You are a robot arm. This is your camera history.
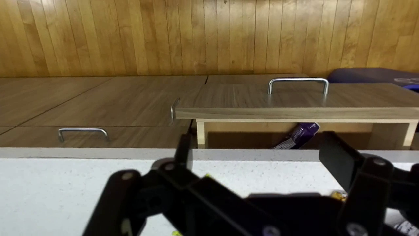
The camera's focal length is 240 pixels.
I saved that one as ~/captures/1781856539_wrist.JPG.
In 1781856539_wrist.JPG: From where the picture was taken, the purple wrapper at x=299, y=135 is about 0.489m away.
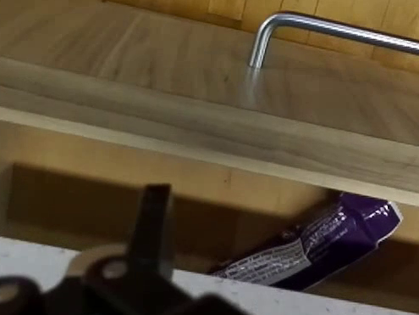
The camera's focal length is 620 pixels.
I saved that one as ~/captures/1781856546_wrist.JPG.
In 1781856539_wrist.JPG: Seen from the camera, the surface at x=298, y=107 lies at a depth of 0.422m.
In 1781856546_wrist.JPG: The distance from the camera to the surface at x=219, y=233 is 0.378m.
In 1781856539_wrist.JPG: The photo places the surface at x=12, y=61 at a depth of 1.233m.
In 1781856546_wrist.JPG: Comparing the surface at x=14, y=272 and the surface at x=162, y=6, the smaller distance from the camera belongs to the surface at x=14, y=272.
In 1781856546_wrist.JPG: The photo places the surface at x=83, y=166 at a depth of 0.367m.
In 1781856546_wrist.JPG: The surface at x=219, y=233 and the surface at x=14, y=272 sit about 0.172m from each other.
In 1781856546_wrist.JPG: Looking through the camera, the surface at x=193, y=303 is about 0.099m away.
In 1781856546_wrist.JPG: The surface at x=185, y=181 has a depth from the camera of 0.368m.
